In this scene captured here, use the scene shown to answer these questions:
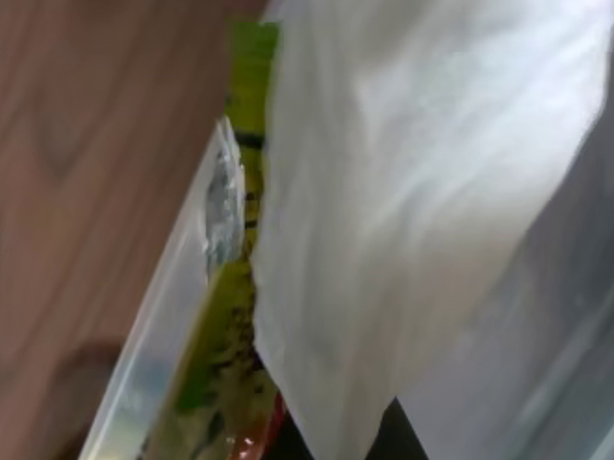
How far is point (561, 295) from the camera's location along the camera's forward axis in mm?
224

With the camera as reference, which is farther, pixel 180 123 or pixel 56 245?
pixel 56 245

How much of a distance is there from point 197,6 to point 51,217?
139 mm

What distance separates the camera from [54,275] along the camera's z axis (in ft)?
1.087

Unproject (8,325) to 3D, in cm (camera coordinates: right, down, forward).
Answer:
(-16.8, 5.3, 34.9)

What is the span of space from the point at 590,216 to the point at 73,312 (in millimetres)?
259

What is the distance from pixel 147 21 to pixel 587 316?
23.6 cm

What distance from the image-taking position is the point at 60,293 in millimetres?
331

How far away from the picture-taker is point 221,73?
27.8 cm

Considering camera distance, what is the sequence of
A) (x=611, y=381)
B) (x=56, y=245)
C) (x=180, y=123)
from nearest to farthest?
(x=611, y=381) < (x=180, y=123) < (x=56, y=245)

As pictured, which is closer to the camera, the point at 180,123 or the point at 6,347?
the point at 180,123

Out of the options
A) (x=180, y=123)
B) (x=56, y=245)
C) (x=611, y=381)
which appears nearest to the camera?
(x=611, y=381)

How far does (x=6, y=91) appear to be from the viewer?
0.333 meters

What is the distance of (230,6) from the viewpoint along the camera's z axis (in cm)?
27.2

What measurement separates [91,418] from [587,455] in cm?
24.5

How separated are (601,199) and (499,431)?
99 mm

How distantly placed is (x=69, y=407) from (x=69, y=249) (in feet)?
0.284

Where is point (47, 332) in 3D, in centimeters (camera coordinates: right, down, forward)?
(-14.1, 5.6, 33.8)

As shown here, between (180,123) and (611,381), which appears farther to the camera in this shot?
(180,123)

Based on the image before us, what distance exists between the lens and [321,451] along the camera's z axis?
69mm

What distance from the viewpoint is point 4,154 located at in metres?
0.338

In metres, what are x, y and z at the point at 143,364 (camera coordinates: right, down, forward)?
(-0.082, 0.068, 0.313)

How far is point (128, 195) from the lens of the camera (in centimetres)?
30.6
